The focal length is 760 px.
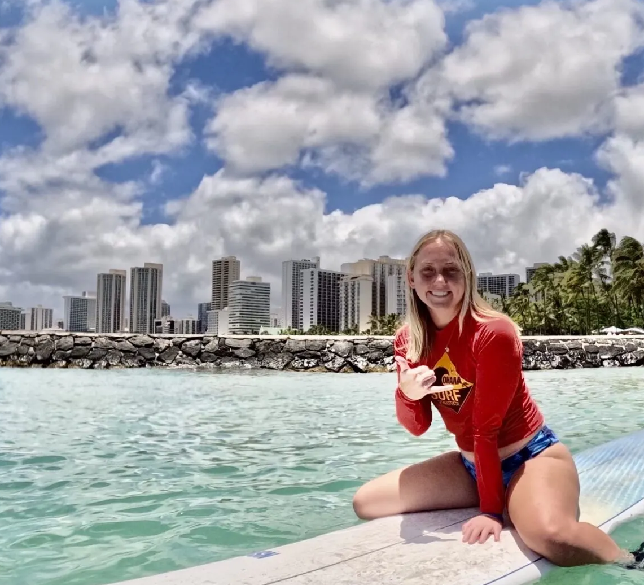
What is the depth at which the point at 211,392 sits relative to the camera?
677 inches

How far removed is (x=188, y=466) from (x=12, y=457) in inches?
76.6

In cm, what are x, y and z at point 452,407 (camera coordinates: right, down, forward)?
(62, 54, 348)

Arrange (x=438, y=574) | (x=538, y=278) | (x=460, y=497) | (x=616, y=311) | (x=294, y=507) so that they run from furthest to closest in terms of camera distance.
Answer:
1. (x=538, y=278)
2. (x=616, y=311)
3. (x=294, y=507)
4. (x=460, y=497)
5. (x=438, y=574)

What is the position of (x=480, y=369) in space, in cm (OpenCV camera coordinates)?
(69, 33, 318)

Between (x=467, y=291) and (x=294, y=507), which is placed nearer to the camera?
(x=467, y=291)

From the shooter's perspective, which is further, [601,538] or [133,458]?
[133,458]

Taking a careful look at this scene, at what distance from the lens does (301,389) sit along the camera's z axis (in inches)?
729

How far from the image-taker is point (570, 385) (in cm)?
1842

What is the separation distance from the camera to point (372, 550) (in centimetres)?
326

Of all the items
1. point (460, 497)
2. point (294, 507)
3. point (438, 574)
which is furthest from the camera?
point (294, 507)

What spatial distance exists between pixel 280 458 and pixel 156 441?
6.75 feet

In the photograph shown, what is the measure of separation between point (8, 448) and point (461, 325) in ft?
20.9

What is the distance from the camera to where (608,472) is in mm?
4718

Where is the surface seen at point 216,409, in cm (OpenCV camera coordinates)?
(-171, 199, 1290)

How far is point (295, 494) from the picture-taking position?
5.56 meters

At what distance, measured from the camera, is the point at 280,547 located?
11.2 feet

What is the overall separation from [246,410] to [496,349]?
983cm

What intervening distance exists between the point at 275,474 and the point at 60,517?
1844 millimetres

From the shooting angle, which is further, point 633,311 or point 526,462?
point 633,311

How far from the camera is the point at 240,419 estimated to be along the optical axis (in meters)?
11.1

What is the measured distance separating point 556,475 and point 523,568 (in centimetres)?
46

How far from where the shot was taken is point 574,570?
3.23 meters
